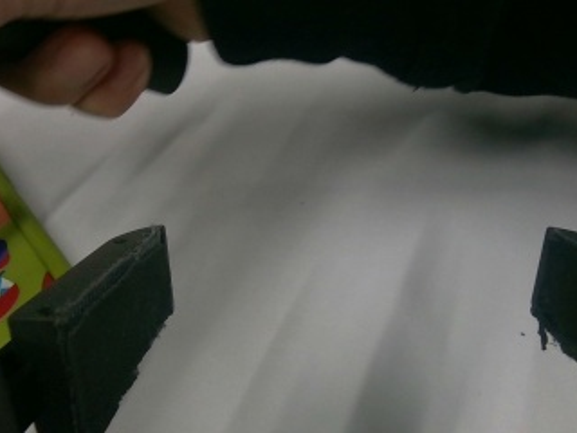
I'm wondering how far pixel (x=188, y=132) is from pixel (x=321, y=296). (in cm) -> About 10.4 cm
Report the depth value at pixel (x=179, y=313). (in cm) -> About 14.8 cm
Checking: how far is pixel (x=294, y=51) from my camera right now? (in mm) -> About 121 mm
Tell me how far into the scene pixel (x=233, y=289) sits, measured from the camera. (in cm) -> About 15.2 cm
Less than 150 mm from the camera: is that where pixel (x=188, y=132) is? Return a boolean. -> False
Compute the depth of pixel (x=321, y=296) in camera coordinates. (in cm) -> About 14.9 cm
